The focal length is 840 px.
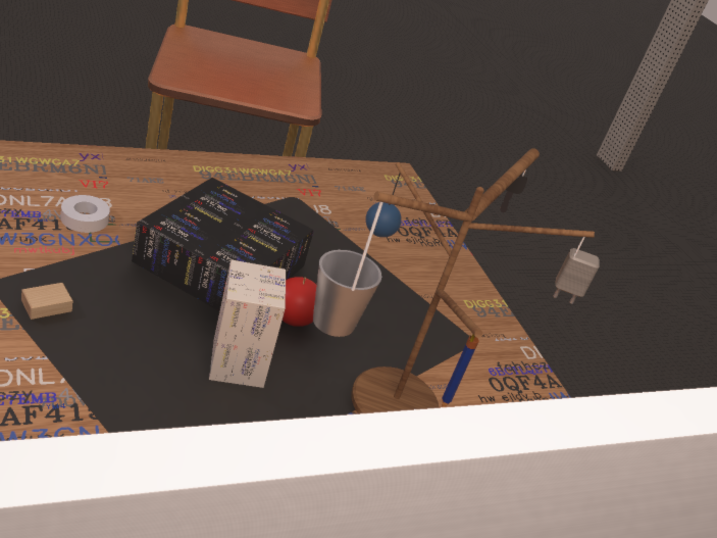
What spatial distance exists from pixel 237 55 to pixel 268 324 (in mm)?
1498

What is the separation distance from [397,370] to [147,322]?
1.070 ft

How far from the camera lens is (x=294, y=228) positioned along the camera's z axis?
119.7cm

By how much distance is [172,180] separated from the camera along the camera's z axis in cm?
134.1

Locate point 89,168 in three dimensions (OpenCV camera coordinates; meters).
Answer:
(-0.420, -0.156, 1.305)

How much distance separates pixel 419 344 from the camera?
0.998m

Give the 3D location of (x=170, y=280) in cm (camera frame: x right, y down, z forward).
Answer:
(-25.3, 1.5, 113.1)

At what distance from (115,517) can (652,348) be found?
98.19 inches

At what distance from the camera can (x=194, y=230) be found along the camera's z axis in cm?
113.0

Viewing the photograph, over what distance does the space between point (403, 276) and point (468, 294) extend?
10.5 cm

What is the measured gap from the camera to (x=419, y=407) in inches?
41.29

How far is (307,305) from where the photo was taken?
43.17 inches

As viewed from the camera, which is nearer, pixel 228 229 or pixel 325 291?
pixel 325 291

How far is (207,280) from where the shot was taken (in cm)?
110.0

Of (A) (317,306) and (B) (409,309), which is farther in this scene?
(B) (409,309)

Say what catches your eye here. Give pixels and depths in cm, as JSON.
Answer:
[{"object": "box", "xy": [248, 324], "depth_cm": 96.2}, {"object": "pencil", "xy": [459, 371], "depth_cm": 85.4}, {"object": "ball", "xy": [385, 221], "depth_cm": 97.6}]

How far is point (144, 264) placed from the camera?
1.142 metres

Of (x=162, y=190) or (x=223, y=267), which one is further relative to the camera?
(x=162, y=190)
